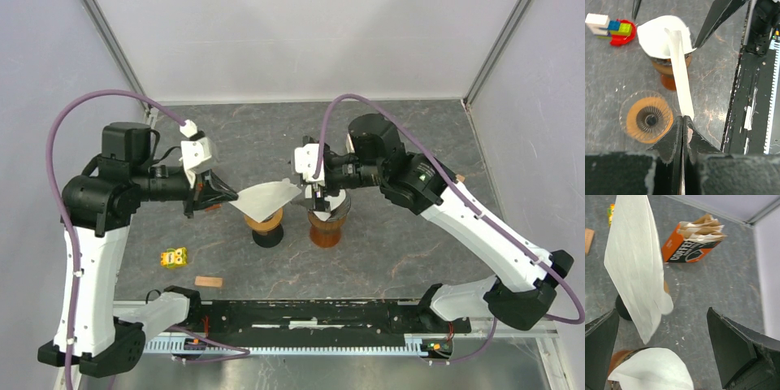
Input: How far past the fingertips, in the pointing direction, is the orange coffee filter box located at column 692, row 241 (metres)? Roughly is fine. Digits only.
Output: 0.31
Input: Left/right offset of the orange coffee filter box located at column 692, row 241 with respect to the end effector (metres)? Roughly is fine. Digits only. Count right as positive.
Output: +0.07
